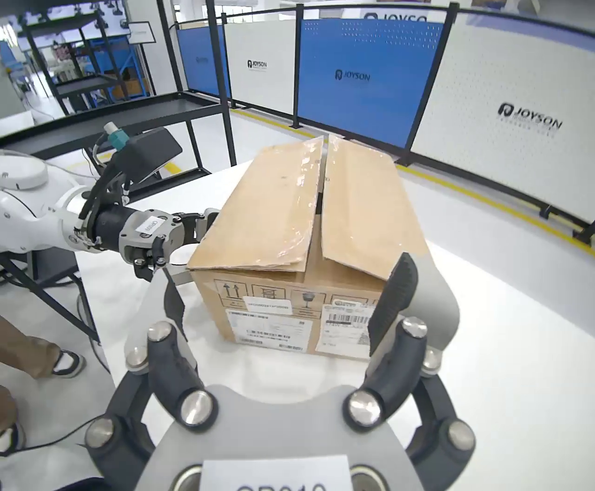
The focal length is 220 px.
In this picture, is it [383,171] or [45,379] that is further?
[45,379]

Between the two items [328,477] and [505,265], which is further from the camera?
[505,265]

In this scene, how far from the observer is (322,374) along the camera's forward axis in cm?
29.7

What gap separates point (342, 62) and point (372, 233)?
2.61 meters

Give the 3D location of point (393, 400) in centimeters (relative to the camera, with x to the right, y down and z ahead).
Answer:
(2.9, 4.1, 6.0)

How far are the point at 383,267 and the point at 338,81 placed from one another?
2.67 meters

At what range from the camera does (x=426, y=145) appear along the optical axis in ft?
6.33

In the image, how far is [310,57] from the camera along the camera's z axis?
2.24 metres

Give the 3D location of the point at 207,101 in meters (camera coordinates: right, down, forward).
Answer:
(-0.282, -0.513, 0.745)

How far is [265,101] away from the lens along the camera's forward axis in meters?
2.92

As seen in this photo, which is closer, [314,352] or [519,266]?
[314,352]

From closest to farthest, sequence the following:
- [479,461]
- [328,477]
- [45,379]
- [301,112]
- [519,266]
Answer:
[328,477] < [479,461] < [45,379] < [519,266] < [301,112]

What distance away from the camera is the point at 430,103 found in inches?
68.08

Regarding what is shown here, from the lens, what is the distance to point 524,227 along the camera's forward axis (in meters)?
1.42

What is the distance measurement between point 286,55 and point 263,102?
2.201 ft

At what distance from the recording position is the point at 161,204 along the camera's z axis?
56.2cm

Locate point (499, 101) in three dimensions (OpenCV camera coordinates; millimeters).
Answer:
(1499, -1059, 1394)

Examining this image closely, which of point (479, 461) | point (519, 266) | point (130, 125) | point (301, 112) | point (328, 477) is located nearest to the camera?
point (328, 477)

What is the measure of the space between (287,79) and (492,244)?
2.65m

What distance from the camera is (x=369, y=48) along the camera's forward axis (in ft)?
5.99

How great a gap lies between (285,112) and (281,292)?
316.0 cm

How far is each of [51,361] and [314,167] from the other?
3.951 feet

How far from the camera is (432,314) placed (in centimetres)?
7.9
